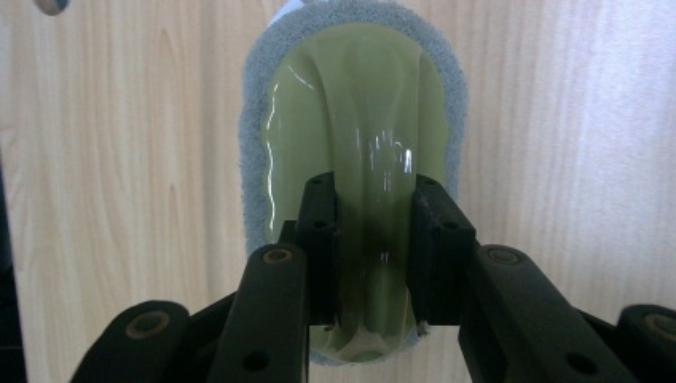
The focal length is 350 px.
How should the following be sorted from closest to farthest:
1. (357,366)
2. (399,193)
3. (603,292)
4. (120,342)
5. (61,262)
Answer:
(120,342) → (399,193) → (603,292) → (357,366) → (61,262)

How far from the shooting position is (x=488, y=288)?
65 millimetres

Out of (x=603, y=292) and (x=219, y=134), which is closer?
(x=603, y=292)

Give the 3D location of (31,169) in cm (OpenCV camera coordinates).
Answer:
(-25.6, -1.8, 28.6)

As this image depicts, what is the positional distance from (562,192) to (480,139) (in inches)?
1.65

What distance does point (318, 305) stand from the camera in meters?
0.08

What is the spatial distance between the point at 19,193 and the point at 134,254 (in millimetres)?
137

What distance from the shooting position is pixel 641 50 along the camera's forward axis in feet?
0.44

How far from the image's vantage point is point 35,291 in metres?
0.31

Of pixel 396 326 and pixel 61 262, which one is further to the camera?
pixel 61 262

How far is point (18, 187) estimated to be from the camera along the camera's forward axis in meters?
0.29

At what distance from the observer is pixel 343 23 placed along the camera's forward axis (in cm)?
10.4

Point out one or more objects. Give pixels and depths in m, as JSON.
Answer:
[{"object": "handle ridge", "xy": [359, 160], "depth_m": 0.092}]

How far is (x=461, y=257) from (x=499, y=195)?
0.10 metres

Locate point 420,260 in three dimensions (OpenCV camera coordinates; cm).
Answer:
(2.0, 1.7, 8.5)

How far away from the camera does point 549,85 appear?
0.15m

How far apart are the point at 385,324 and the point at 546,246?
4.10 inches

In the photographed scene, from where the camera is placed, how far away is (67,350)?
304 millimetres
